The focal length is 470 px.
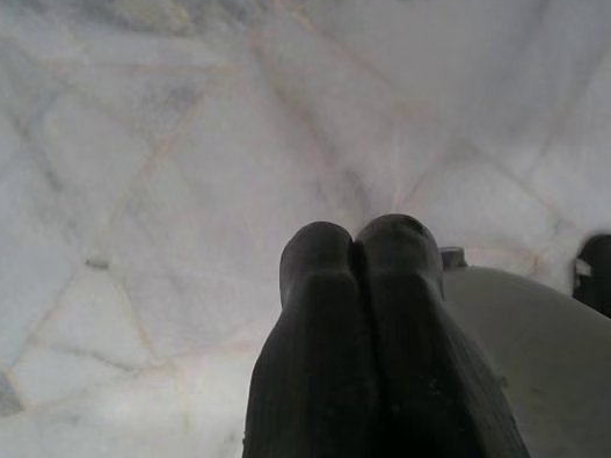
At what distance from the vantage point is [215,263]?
0.61m

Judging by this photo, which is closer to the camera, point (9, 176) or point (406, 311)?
point (406, 311)

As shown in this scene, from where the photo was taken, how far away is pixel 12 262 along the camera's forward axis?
2.071 ft

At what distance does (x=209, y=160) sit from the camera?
0.60 metres

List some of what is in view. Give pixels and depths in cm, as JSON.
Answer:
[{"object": "pale marble floor", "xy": [119, 182], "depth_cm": 61.2}]

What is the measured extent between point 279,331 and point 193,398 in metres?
0.61

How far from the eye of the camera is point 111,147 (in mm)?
609

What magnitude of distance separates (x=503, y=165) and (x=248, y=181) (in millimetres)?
319

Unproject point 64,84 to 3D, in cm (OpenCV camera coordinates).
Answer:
(-30.7, -18.5, 60.9)

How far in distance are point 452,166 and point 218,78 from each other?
312 mm

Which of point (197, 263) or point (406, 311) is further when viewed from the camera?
point (197, 263)

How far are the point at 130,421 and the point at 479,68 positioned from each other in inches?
25.09

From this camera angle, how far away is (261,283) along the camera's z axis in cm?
60.8

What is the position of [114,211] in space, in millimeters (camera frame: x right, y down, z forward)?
(-246, -22, 615)

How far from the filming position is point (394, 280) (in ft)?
0.24

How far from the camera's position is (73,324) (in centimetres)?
62.9

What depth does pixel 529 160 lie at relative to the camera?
577mm
